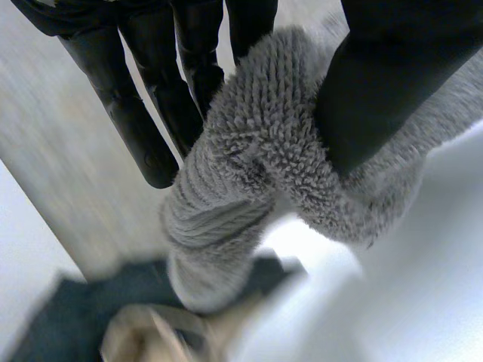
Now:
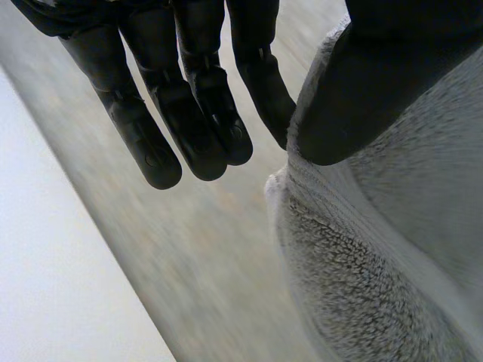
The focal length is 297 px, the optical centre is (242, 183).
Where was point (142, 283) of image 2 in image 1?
[6, 146]
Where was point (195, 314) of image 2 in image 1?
[64, 180]
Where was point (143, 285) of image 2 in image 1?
[8, 148]
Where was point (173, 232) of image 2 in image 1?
[44, 99]
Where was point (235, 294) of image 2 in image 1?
[106, 165]
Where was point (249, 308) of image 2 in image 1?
[118, 177]
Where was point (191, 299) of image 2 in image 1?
[61, 165]
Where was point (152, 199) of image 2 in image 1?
[17, 59]
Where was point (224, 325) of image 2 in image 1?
[93, 191]
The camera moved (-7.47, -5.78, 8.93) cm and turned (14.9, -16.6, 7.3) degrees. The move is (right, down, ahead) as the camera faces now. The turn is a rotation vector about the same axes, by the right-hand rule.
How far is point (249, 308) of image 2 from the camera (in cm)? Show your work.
In image 1: (118, 177)
Lens distortion: small
With the camera's turn undone = (118, 177) rotated by (-14.9, 16.6, -7.3) degrees = (213, 264)
Disparity in y = 264 - 308 = -44 px
Pixels from centre = 264 - 183 = 81 px
Depth = (focal length × move down - pixels from centre × move ahead) / disparity = (297 × (-5.78) - 81 × 8.93) / (-44) = (-1716.66 - 723.33) / (-44) = -2439.99 / (-44) = 55.5 cm
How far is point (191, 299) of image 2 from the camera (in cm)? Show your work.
In image 1: (61, 165)
Lens distortion: small
With the camera's turn undone = (61, 165) rotated by (-14.9, 16.6, -7.3) degrees = (165, 257)
Disparity in y = 257 - 299 = -42 px
Pixels from centre = 257 - 183 = 74 px
Depth = (focal length × move down - pixels from centre × move ahead) / disparity = (297 × (-5.78) - 74 × 8.93) / (-42) = (-1716.66 - 660.82) / (-42) = -2377.48 / (-42) = 56.6 cm
